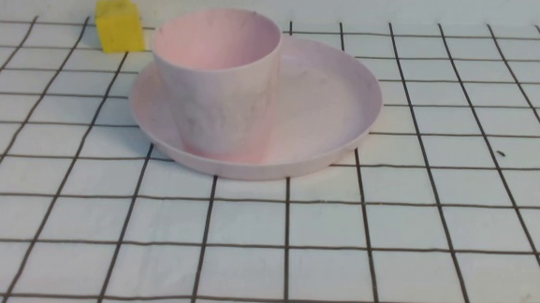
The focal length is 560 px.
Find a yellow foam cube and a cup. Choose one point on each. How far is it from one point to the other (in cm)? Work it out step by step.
Yellow foam cube: pixel (116, 14), depth ≈ 51.1 cm
Cup: pixel (216, 55), depth ≈ 42.6 cm
Offset in the image plane ≈ 11.5 cm
Depth offset = 51.1 − 42.6 = 8.5 cm
Straight-line distance = √(offset in the image plane² + depth offset²) = √(11.5² + 8.5²) = 14.3 cm
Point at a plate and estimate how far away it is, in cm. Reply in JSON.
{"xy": [328, 107], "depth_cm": 47.4}
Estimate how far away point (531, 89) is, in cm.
52.1
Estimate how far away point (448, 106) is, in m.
0.491
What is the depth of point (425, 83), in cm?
51.8
